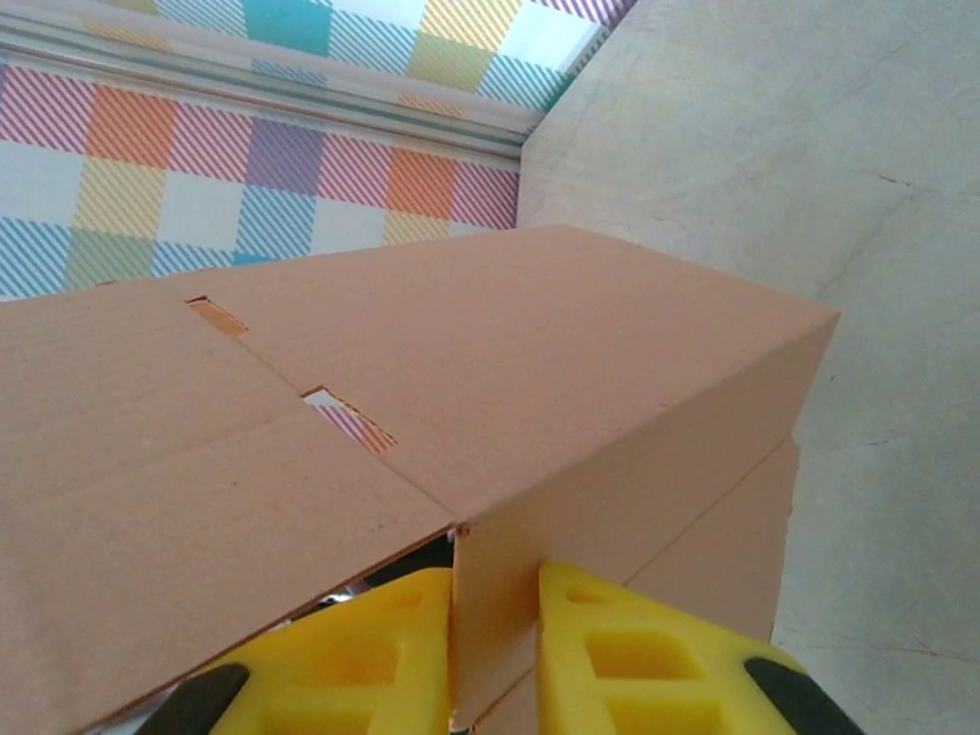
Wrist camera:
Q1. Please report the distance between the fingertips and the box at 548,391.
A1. 0.038 meters.

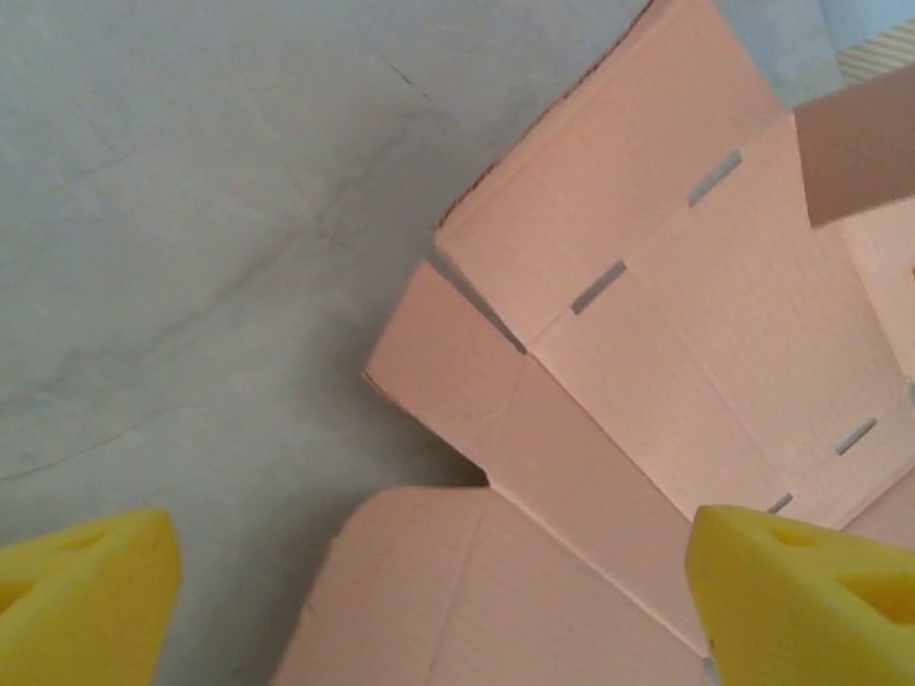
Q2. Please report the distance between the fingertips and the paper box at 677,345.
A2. 0.137 meters.

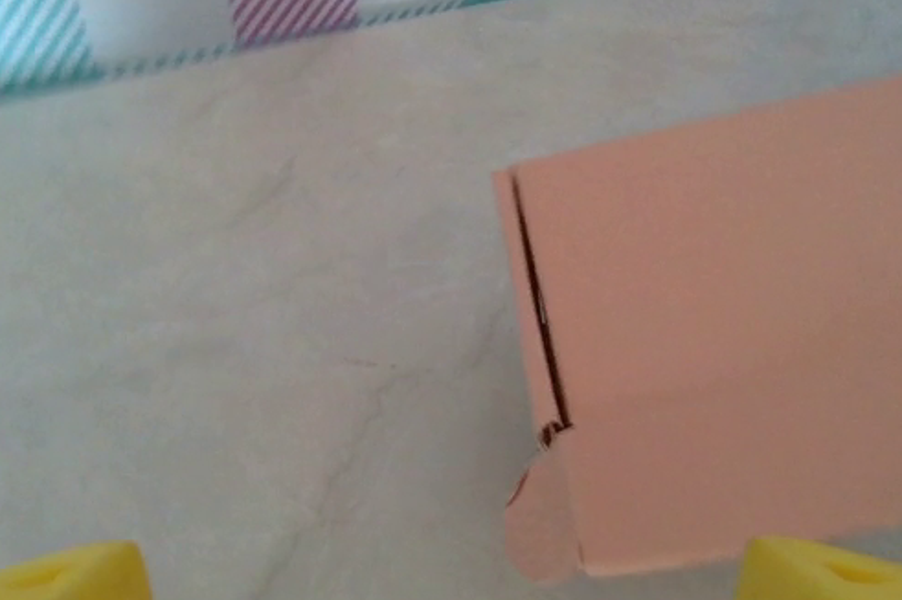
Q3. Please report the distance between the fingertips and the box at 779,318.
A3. 0.134 meters.

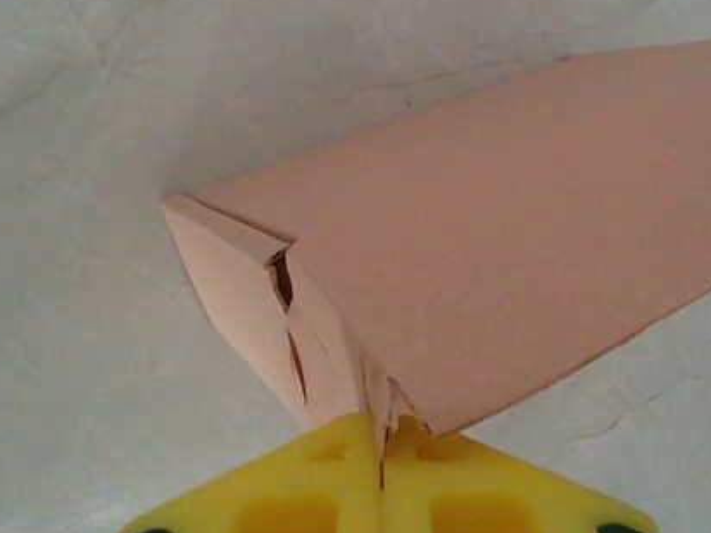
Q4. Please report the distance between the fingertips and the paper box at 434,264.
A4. 0.027 meters.

